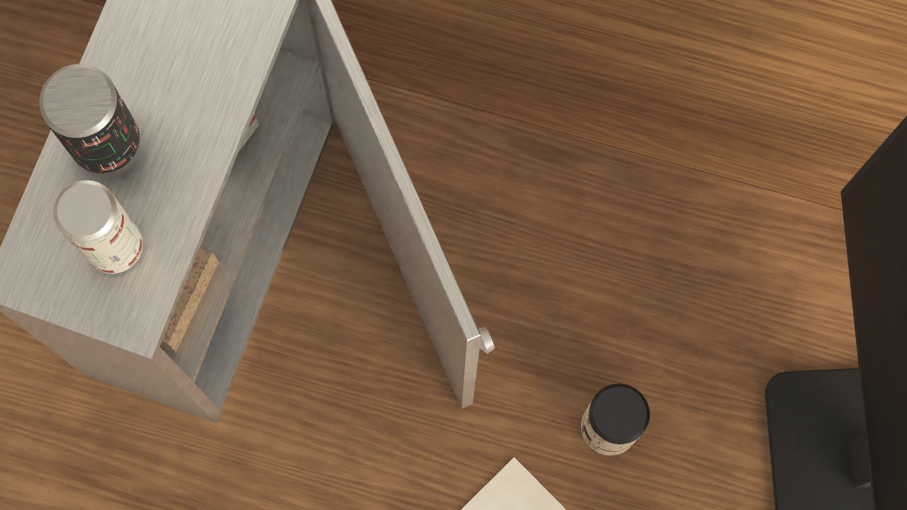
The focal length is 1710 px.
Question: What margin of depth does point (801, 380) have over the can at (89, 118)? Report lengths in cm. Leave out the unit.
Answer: 52

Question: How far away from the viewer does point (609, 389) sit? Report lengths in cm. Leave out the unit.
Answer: 186

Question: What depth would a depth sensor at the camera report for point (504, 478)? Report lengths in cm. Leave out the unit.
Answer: 196

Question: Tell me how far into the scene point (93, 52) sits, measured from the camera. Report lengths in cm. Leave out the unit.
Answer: 160

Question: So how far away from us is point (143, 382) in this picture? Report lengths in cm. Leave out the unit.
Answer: 180

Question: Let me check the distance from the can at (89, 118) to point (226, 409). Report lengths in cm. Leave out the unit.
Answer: 60

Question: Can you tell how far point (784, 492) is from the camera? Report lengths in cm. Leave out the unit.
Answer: 195

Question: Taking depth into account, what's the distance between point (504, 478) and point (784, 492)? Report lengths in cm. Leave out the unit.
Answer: 32

